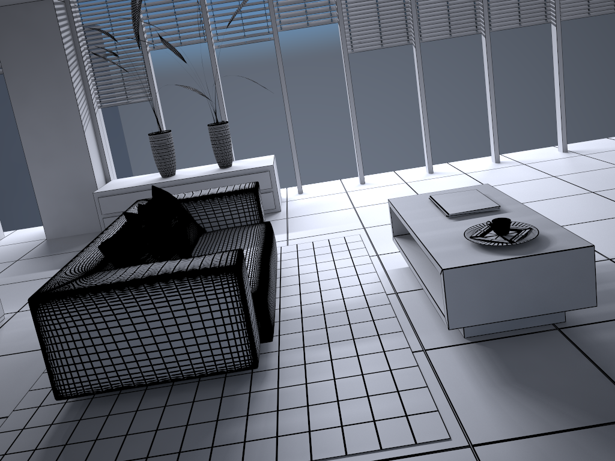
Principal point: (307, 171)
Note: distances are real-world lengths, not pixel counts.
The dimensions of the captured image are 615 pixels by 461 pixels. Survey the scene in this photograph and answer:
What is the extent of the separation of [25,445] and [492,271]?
2017 millimetres

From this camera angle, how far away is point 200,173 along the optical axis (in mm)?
5008

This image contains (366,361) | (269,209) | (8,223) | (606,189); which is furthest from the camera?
(8,223)

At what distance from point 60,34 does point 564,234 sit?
4.50 meters

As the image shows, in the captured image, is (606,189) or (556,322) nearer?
(556,322)

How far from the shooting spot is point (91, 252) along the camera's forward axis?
2.64 metres

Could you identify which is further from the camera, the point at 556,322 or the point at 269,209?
the point at 269,209

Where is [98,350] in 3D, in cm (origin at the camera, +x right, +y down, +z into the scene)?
(-88, 75, 222)

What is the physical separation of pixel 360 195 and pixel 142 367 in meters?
3.14

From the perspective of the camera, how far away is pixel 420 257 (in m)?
3.00

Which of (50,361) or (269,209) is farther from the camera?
(269,209)

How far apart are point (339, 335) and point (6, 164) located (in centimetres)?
1177

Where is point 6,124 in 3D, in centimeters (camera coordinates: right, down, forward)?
(-691, -108, 1214)

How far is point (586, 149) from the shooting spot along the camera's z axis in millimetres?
5529

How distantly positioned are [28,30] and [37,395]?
3.58 meters

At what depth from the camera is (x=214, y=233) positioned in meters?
3.53

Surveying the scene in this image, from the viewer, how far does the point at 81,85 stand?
517 centimetres

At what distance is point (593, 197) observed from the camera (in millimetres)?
4022

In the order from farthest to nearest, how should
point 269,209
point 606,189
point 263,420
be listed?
point 269,209 > point 606,189 > point 263,420

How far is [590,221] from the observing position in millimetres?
3546

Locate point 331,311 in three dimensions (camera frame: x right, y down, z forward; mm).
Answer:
(127, 749, 2828)

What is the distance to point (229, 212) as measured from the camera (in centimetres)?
357

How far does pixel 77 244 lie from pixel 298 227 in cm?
214
